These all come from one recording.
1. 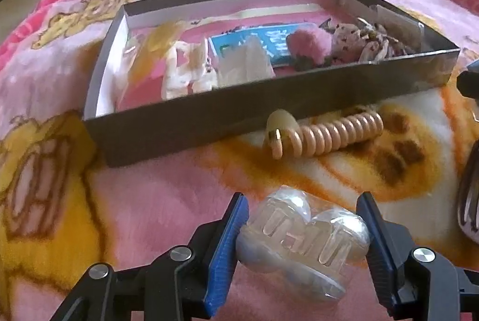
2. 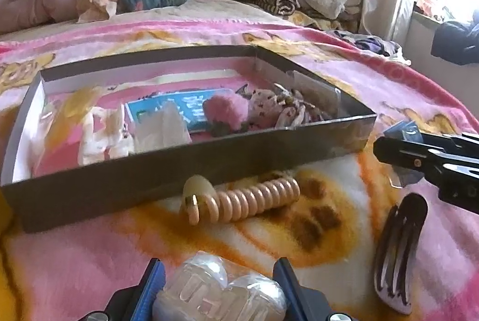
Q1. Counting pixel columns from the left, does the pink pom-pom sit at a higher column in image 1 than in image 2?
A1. Yes

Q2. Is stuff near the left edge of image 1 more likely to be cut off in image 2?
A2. Yes

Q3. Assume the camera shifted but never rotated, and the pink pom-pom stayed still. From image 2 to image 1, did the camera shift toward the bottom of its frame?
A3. Yes

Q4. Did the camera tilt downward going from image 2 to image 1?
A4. Yes

